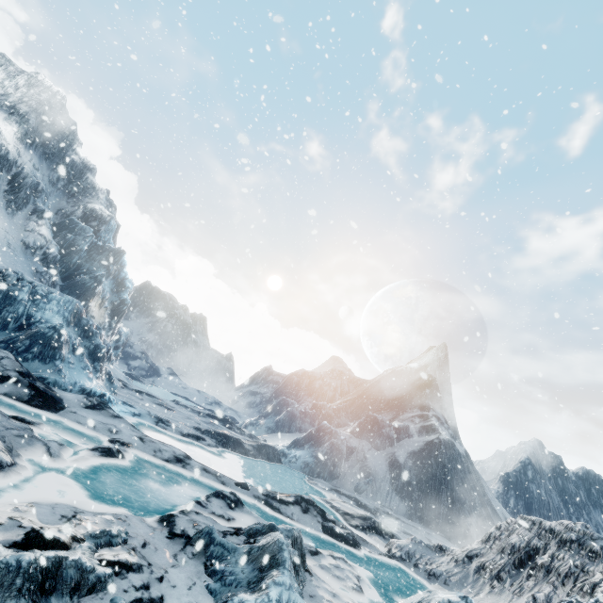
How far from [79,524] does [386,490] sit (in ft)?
115

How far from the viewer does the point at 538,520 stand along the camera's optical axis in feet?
50.6

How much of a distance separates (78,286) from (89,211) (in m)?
12.6

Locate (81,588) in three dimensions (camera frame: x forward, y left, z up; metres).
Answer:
(4.73, 3.45, -4.51)

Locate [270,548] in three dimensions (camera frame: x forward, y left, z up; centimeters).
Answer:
(729, 74, -598)

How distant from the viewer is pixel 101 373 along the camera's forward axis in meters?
22.9

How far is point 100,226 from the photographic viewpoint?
39656 mm

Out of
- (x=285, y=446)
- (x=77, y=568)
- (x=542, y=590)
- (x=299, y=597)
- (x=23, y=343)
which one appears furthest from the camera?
(x=285, y=446)

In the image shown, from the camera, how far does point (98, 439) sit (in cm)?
1293

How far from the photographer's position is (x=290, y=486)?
23.8 metres

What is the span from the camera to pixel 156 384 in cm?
6375

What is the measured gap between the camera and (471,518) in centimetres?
3272

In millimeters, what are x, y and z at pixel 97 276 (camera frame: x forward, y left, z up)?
(34406, 23278, 2849)

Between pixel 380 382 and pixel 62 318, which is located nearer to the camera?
pixel 62 318

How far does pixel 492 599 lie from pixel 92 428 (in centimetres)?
1903

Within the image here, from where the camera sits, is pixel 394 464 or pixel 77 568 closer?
pixel 77 568

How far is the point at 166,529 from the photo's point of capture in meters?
7.71

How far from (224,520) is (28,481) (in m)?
5.87

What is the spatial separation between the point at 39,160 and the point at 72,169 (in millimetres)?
4103

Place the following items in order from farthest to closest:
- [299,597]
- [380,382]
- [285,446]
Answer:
[380,382] > [285,446] > [299,597]

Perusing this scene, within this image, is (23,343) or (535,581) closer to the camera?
(535,581)

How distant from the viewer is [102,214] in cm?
4034

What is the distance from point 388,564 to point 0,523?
16.2 meters
